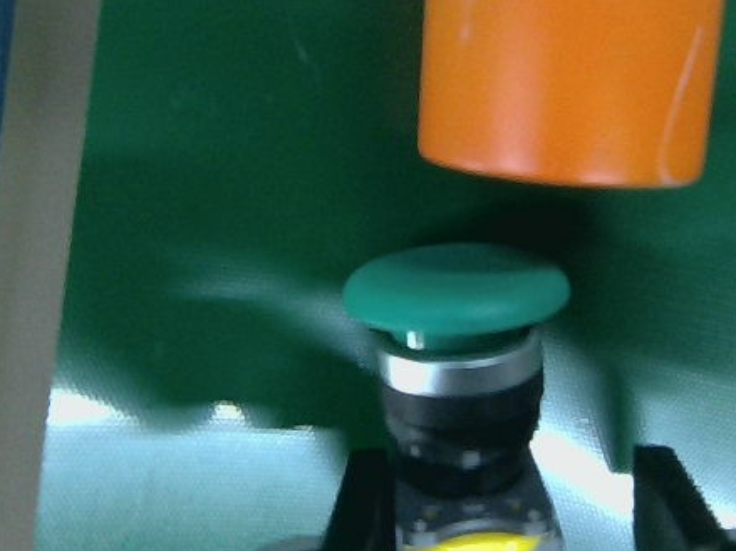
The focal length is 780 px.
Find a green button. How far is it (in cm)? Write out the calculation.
Location: (440, 290)
Endpoints: (346, 305), (566, 287)
Apparent size = sqrt((566 - 346)^2 + (305 - 287)^2) = 221 px
True size: about 3.6 cm
Depth = focal length * true size / apparent size = 780 * 3.6 / 221 = 12.7 cm
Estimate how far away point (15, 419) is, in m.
0.213
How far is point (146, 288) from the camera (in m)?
0.141
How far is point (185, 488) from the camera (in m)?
0.149
